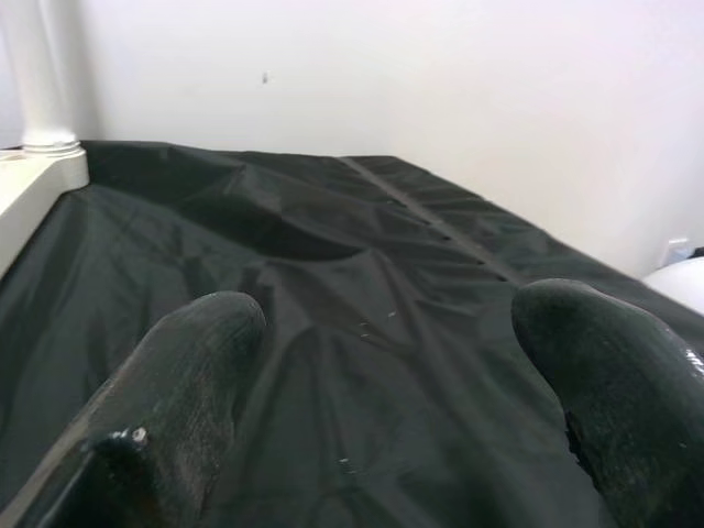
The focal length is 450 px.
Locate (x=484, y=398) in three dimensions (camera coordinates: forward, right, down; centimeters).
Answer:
(19.7, 5.9, 6.3)

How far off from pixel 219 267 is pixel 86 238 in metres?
0.10

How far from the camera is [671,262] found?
0.90 m

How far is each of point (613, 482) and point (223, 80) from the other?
0.54 metres

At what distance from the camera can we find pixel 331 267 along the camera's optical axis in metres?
0.30

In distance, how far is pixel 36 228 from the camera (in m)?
0.31

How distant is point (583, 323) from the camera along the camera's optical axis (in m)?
0.08

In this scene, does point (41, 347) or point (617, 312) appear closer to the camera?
point (617, 312)

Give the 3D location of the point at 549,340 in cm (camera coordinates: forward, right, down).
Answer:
(8.6, 3.8, 1.6)

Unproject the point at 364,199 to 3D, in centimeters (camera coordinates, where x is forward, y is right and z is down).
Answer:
(44.4, 1.3, -5.7)

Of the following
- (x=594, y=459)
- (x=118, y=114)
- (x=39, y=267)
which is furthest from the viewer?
(x=118, y=114)

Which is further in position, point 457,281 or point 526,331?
point 457,281

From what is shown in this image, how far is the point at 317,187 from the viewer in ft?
1.48

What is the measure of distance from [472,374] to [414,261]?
12.5cm

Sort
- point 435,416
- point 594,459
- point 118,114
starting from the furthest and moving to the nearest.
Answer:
point 118,114
point 435,416
point 594,459

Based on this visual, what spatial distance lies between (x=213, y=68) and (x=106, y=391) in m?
0.52

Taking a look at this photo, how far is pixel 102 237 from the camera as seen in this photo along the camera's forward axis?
309 millimetres

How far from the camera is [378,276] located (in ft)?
0.98

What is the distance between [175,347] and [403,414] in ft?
0.45

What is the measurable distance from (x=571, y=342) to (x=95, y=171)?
1.421 feet

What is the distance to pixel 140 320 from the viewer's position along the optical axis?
9.04 inches

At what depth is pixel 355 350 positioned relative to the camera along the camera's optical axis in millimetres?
224
